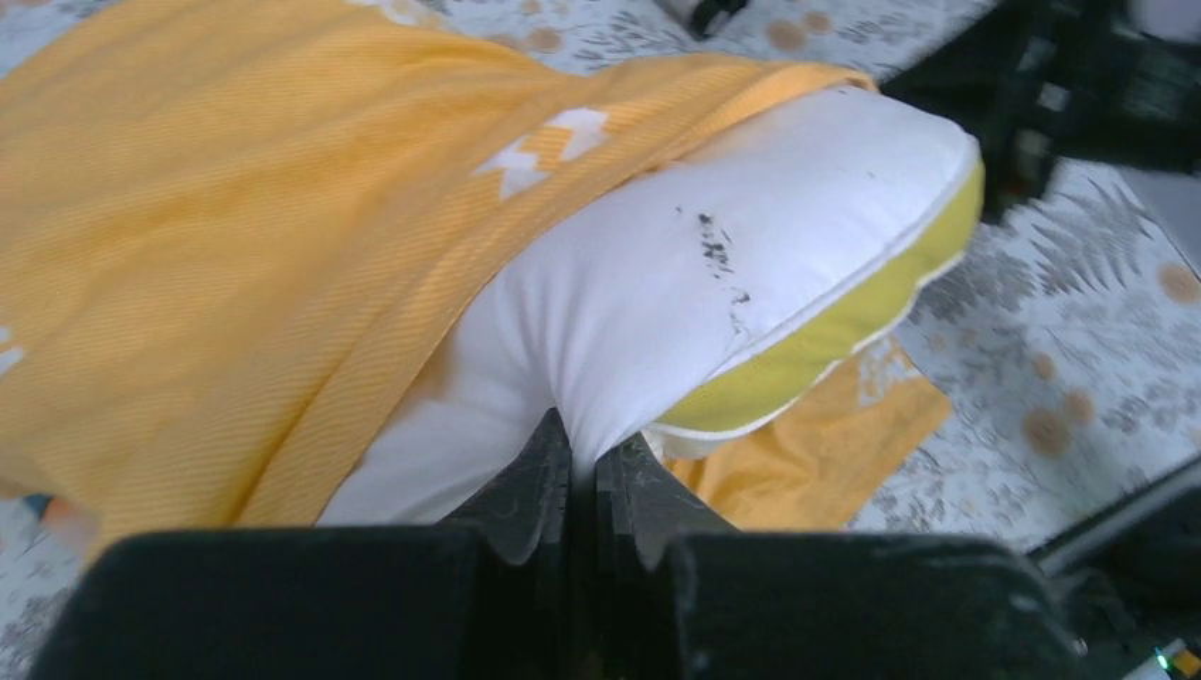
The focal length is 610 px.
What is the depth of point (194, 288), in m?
0.305
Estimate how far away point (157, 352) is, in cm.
29.4
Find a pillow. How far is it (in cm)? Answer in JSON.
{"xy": [660, 318], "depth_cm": 13.3}
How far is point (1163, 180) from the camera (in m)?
0.569
